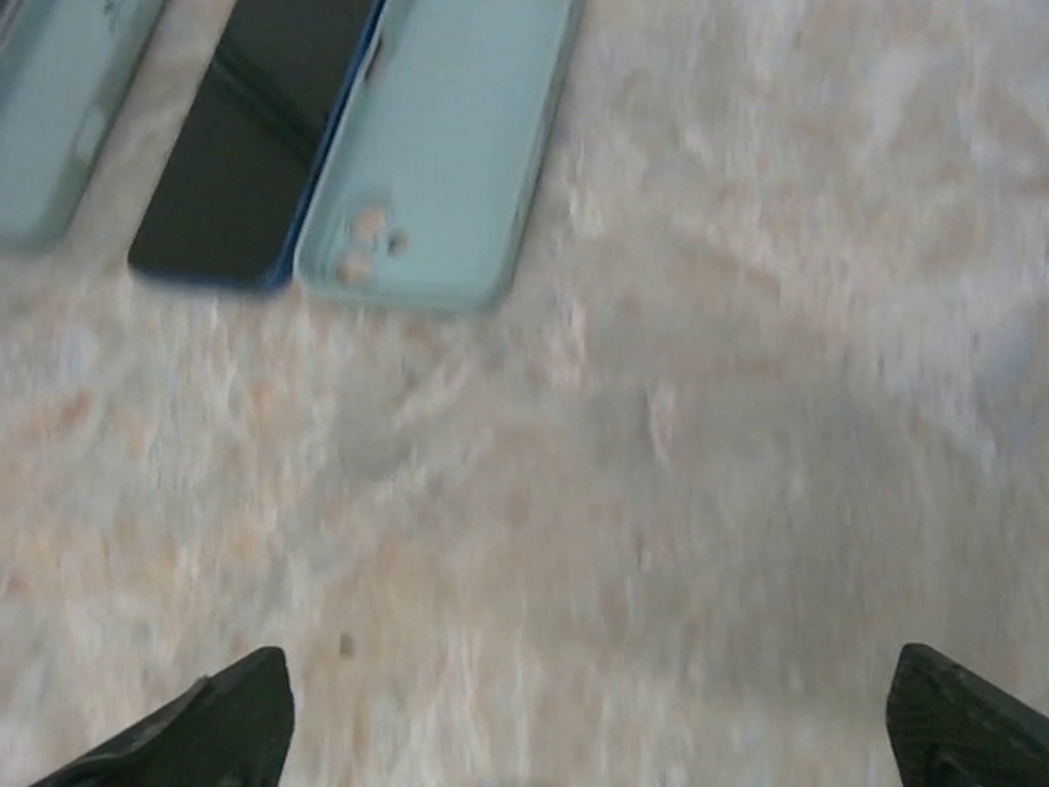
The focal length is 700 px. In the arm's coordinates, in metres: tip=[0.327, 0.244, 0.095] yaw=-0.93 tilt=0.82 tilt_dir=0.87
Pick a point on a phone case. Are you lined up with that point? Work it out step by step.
Phone case: at (68, 52)
Spot straight below the gripper: (675, 679)
Offset right in the image ≈ -0.257 m
Offset up in the image ≈ 0.264 m
Image right, in the arm's axes = (cos(yaw), sin(yaw)) = (cos(-0.93), sin(-0.93)) = (0.598, -0.802)
Image up, in the arm's axes = (-sin(yaw), cos(yaw)) = (0.802, 0.598)
Move = offset right × image right + offset up × image up = -0.257 × (0.598, -0.802) + 0.264 × (0.802, 0.598) = (0.058, 0.364) m
Target = tip + move = (0.327, 0.244) + (0.058, 0.364) = (0.385, 0.608) m
Distance to move = √(0.058² + 0.364²) = 0.369 m
Lined up (within 0.02 m)? 0.369 ≥ 0.02, so no
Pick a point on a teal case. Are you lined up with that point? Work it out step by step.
Teal case: at (414, 223)
Spot straight below the gripper: (675, 679)
Offset right in the image ≈ -0.080 m
Offset up in the image ≈ 0.145 m
Image right, in the arm's axes = (cos(yaw), sin(yaw)) = (cos(-0.93), sin(-0.93)) = (0.598, -0.802)
Image up, in the arm's axes = (-sin(yaw), cos(yaw)) = (0.802, 0.598)
Move = offset right × image right + offset up × image up = -0.080 × (0.598, -0.802) + 0.145 × (0.802, 0.598) = (0.068, 0.151) m
Target = tip + move = (0.327, 0.244) + (0.068, 0.151) = (0.395, 0.395) m
Distance to move = √(0.068² + 0.151²) = 0.166 m
Lined up (within 0.02 m)? 0.166 ≥ 0.02, so no
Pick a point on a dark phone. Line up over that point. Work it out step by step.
Dark phone: at (220, 222)
Spot straight below the gripper: (675, 679)
Offset right in the image ≈ -0.155 m
Offset up in the image ≈ 0.155 m
Image right, in the arm's axes = (cos(yaw), sin(yaw)) = (cos(-0.93), sin(-0.93)) = (0.598, -0.802)
Image up, in the arm's axes = (-sin(yaw), cos(yaw)) = (0.802, 0.598)
Move = offset right × image right + offset up × image up = -0.155 × (0.598, -0.802) + 0.155 × (0.802, 0.598) = (0.032, 0.217) m
Target = tip + move = (0.327, 0.244) + (0.032, 0.217) = (0.359, 0.461) m
Distance to move = √(0.032² + 0.217²) = 0.219 m
Lined up before the move (within 0.02 m)? 0.219 ≥ 0.02, so no
